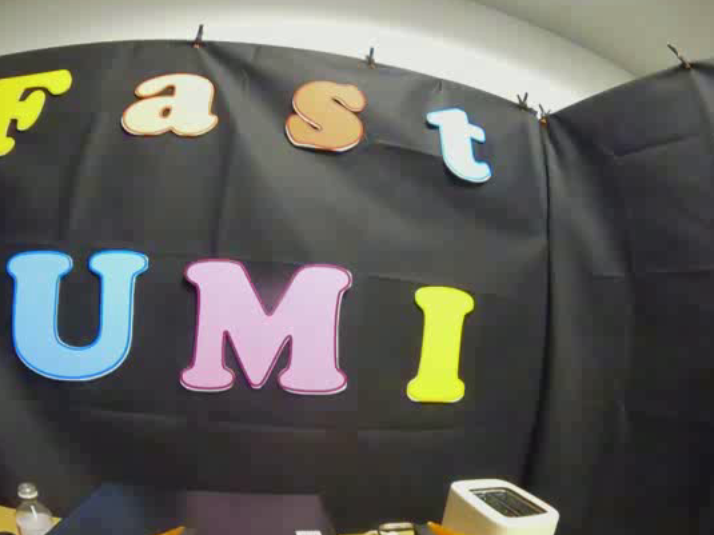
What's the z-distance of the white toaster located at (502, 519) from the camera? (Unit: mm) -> About 478 mm.
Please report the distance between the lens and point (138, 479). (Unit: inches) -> 27.9 in from the camera.
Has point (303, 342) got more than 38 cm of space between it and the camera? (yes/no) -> Yes.
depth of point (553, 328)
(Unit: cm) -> Its depth is about 112.0 cm.
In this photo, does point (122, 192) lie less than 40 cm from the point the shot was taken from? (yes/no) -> No.
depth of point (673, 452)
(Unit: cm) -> About 71.2 cm.
